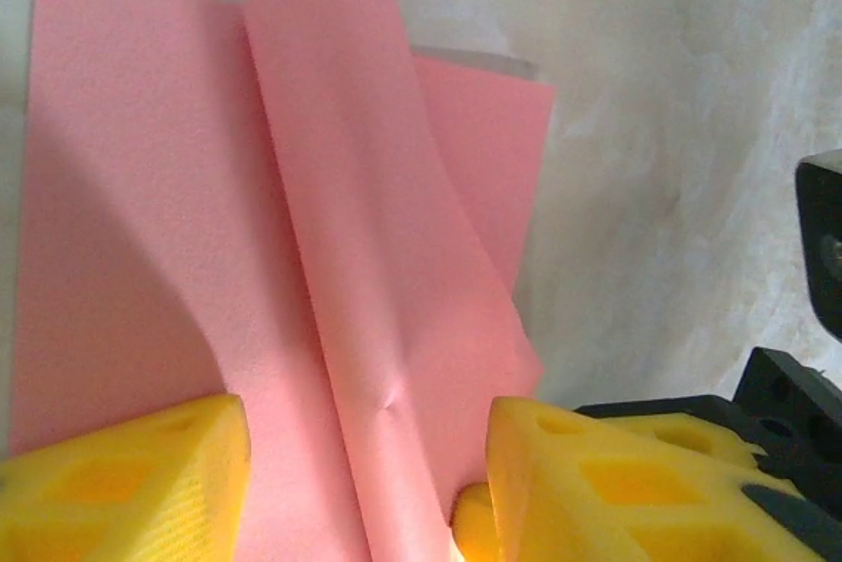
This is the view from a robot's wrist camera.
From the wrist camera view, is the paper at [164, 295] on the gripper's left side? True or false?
True
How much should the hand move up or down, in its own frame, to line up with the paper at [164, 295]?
2.5 centimetres up
